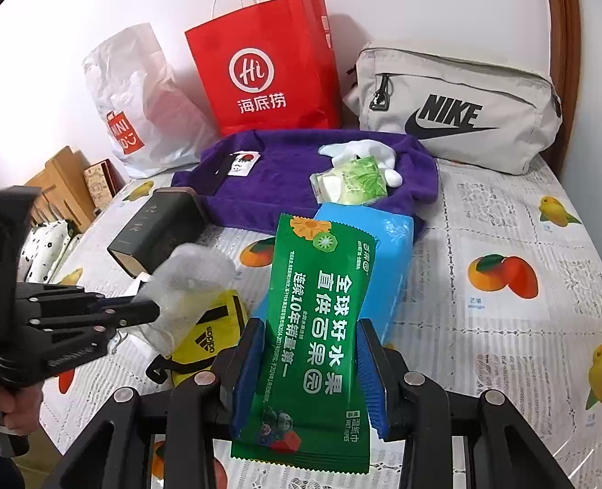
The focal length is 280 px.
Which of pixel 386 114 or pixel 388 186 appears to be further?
pixel 386 114

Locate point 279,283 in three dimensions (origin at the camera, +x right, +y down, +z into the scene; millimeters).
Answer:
(-10, 17, 123)

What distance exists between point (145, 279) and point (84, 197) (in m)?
0.866

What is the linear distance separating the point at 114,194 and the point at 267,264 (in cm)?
82.9

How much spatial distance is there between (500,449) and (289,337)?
89 millimetres

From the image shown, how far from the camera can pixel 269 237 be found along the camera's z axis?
1.057 ft

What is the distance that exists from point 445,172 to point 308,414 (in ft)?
1.207

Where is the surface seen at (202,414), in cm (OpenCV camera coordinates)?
(-2.7, 4.5, 6.1)

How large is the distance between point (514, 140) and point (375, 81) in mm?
234

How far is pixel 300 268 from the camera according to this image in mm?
127

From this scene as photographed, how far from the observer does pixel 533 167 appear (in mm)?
331

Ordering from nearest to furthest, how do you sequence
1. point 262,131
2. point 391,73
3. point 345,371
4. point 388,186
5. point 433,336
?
1. point 345,371
2. point 433,336
3. point 388,186
4. point 391,73
5. point 262,131

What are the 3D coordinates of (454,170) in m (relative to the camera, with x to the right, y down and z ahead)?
(0.222, -0.110, 0.348)

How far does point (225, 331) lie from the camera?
224 millimetres

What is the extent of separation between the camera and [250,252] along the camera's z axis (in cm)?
31.3

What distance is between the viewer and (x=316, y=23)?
1.106ft

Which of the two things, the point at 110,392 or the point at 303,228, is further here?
the point at 110,392

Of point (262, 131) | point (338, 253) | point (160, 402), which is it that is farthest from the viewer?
point (262, 131)

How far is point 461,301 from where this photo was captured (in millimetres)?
214

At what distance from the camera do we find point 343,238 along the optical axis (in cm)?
14.1

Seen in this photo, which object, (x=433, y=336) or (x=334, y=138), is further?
(x=334, y=138)

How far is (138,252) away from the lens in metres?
0.265

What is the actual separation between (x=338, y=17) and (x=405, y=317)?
521 mm
